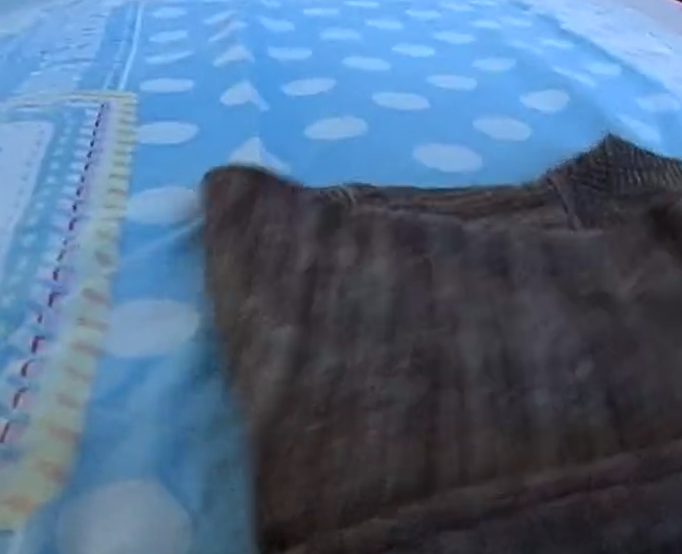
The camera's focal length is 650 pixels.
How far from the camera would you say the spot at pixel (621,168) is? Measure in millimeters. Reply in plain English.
In this image, the depth of the spot at pixel (621,168) is roughly 257 mm.
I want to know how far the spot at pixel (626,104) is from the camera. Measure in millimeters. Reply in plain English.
The distance from the camera to the spot at pixel (626,104) is 373 mm.
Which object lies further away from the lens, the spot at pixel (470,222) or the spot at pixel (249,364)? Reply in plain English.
Between the spot at pixel (470,222) and the spot at pixel (249,364), the one lying at greater depth is the spot at pixel (470,222).
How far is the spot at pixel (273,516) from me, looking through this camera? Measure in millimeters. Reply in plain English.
Looking through the camera, the spot at pixel (273,516) is about 120 mm away.
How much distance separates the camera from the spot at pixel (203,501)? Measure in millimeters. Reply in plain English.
The scene depth at the spot at pixel (203,501) is 128 mm.
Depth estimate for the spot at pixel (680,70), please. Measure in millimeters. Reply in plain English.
The spot at pixel (680,70) has a depth from the camera of 491 mm.
